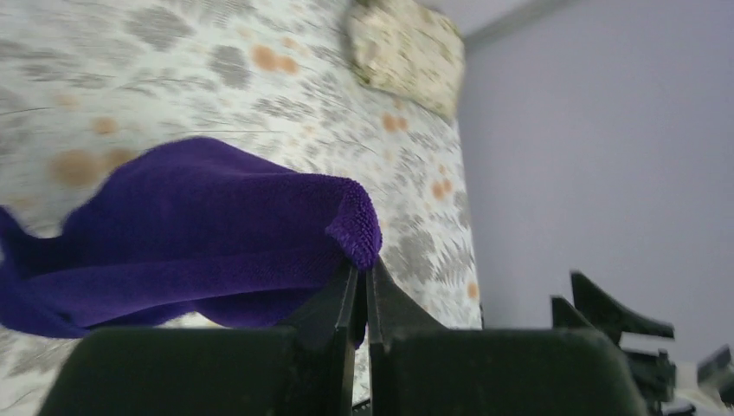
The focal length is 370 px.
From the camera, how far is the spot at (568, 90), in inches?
30.8
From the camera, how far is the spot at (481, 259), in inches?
36.1
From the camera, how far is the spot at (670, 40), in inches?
26.1
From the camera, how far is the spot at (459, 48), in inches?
30.9
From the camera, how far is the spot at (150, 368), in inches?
1.3
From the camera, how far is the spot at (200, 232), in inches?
6.9
